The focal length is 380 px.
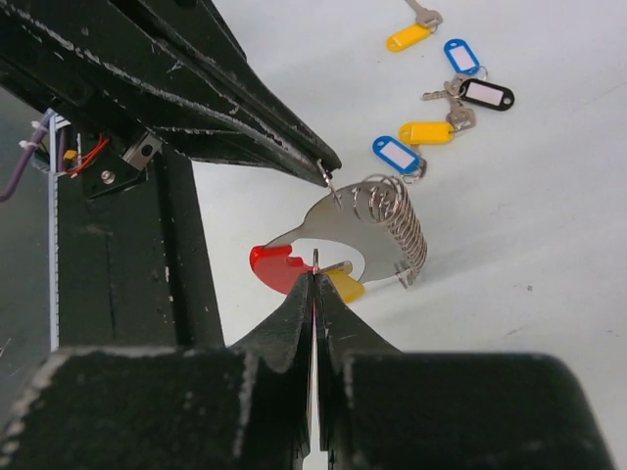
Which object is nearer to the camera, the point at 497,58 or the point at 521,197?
the point at 521,197

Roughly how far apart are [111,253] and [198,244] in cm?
9.0

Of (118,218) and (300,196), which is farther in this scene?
(118,218)

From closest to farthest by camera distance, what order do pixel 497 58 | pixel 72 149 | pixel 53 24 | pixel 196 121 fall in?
1. pixel 53 24
2. pixel 196 121
3. pixel 497 58
4. pixel 72 149

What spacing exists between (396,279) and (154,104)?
221mm

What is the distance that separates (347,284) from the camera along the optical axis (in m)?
0.17

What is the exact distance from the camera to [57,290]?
37.8 cm

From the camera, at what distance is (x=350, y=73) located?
1.271 feet

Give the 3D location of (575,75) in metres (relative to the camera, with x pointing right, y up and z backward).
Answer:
(0.228, 0.143, -0.335)

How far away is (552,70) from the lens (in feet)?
1.12

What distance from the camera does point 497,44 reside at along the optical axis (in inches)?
14.24

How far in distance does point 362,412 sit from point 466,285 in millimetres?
292

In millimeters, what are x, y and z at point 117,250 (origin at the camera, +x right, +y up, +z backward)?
(-199, -13, -377)

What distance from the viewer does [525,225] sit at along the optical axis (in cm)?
30.4

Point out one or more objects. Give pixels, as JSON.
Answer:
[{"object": "keyring", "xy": [377, 228]}]

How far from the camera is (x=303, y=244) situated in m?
0.34

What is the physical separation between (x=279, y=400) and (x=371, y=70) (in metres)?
0.39

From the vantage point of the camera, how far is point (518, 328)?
282 millimetres
